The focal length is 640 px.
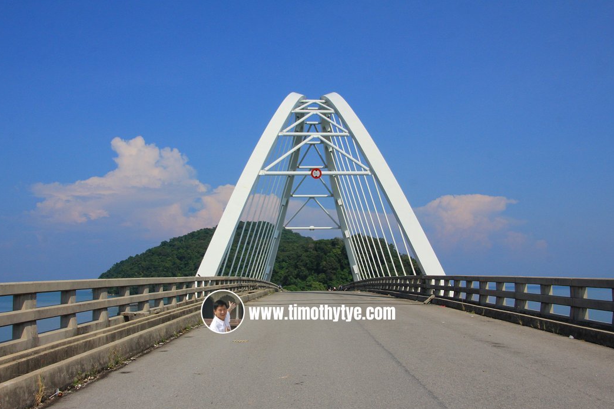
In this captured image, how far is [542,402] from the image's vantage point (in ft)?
19.4

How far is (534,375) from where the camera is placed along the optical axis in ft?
24.1

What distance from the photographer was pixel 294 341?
10.7 meters

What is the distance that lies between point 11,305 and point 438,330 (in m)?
8.27

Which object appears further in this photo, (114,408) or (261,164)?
(261,164)

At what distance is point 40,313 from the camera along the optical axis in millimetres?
6751

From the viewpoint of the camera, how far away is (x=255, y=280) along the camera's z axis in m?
31.6

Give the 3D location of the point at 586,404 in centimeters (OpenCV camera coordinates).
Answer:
(254, 182, 583)

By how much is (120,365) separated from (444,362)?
13.7 feet

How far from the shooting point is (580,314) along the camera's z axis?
11.4 m

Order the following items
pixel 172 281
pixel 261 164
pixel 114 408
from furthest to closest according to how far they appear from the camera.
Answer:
1. pixel 261 164
2. pixel 172 281
3. pixel 114 408

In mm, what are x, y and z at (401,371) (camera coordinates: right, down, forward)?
(1131, 1988, 7633)

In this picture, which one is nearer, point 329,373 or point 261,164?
point 329,373

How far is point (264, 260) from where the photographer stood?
46.6 m

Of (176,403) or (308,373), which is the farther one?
(308,373)

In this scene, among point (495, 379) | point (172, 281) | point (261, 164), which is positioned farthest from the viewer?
point (261, 164)

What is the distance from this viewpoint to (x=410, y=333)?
11.9 metres

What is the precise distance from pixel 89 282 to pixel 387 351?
4.29m

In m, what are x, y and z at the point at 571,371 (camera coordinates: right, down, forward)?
(3.16, 1.99, 7.65)

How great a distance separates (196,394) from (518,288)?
9.95 metres

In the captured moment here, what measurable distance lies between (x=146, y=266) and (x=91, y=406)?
44.9 meters

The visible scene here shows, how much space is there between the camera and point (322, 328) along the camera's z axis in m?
13.0

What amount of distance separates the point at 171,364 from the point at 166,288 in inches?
434
